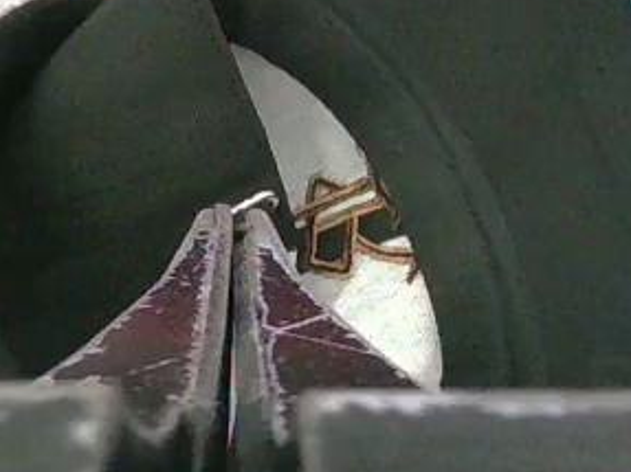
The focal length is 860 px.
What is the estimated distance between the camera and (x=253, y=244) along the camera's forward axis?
0.405 ft

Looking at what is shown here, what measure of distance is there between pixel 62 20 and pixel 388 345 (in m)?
0.132

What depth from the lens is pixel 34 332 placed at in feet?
0.622

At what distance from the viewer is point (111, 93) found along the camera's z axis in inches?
7.49

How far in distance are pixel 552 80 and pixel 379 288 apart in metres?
0.081

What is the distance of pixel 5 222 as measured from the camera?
19.4 centimetres

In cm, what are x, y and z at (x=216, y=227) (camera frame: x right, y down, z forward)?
(-1.5, -0.2, 13.3)

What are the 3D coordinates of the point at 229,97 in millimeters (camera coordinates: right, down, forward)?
(-20, -32, 193)

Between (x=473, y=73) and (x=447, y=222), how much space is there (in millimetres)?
43

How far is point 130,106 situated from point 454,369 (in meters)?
0.122

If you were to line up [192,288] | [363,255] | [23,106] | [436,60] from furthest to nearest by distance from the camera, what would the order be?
[363,255], [436,60], [23,106], [192,288]

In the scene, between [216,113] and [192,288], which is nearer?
[192,288]

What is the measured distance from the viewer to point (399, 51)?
23.2 centimetres

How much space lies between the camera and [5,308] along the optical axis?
0.609 ft

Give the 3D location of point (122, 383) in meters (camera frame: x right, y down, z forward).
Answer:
(-0.018, 0.013, 0.079)

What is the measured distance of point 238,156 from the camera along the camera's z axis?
20.3cm

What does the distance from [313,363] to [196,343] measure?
0.041ft

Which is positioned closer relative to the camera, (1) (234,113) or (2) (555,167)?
(1) (234,113)

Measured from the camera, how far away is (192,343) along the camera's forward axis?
89 millimetres

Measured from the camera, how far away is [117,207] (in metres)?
0.203

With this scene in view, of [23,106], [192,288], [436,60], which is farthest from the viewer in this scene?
[436,60]

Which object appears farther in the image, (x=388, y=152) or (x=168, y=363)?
(x=388, y=152)

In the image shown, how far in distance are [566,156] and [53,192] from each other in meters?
0.149
